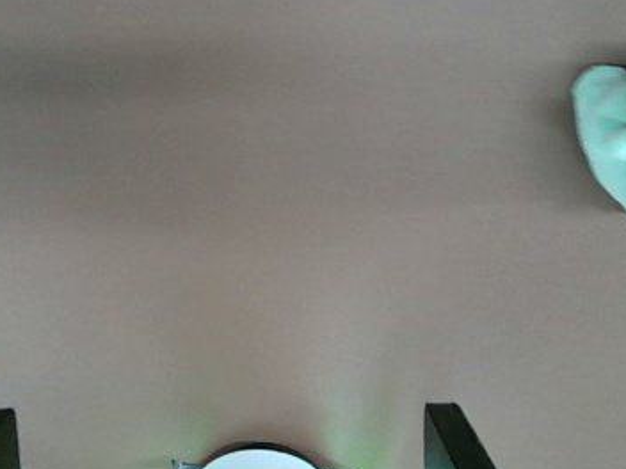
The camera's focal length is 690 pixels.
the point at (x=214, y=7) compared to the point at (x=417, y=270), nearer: The point at (x=214, y=7).
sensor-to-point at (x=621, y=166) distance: 18.2 inches.
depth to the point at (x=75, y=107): 20.4 inches.
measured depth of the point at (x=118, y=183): 21.9 inches.
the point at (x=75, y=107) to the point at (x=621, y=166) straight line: 15.5 inches.
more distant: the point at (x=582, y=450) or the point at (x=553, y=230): The point at (x=582, y=450).
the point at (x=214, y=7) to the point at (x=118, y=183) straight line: 6.7 inches.
